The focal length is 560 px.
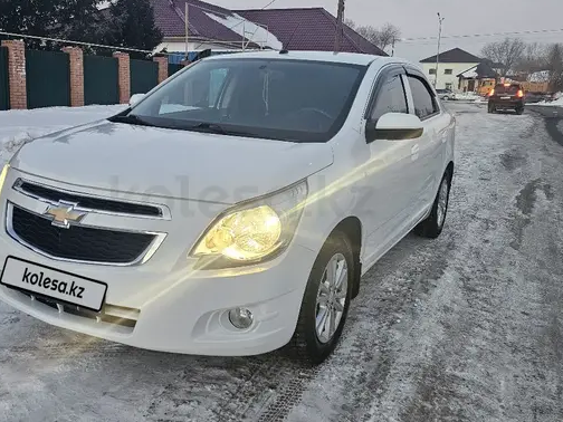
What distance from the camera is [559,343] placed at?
351 centimetres

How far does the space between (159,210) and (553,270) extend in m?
3.70

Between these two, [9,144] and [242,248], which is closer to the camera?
[242,248]

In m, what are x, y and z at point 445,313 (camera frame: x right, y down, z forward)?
(1.08, 0.67, 3.82)

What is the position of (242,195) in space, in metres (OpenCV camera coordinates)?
(-0.17, -0.07, 2.49)

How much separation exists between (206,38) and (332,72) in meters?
29.8

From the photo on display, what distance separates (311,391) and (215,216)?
102 cm

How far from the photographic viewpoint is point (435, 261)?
4.87 metres

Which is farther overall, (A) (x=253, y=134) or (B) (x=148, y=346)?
(A) (x=253, y=134)

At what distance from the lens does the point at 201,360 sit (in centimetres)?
299

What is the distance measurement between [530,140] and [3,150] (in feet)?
43.9

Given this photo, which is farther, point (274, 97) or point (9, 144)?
point (9, 144)

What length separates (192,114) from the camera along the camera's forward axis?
3696 millimetres

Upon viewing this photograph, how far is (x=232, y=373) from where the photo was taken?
2.88 metres

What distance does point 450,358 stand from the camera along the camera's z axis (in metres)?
3.21

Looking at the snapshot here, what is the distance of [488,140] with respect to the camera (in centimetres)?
1528

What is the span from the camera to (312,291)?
278 cm

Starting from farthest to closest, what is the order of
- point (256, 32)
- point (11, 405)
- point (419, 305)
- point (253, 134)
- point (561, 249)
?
point (256, 32) > point (561, 249) > point (419, 305) > point (253, 134) > point (11, 405)

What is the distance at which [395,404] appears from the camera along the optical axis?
8.95 feet

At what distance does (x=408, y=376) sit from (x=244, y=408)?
0.91 m

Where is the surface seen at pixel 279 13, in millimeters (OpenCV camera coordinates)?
(-157, -16422, 46561)

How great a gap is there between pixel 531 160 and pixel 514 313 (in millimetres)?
8612

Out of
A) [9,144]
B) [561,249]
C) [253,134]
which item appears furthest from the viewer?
[9,144]
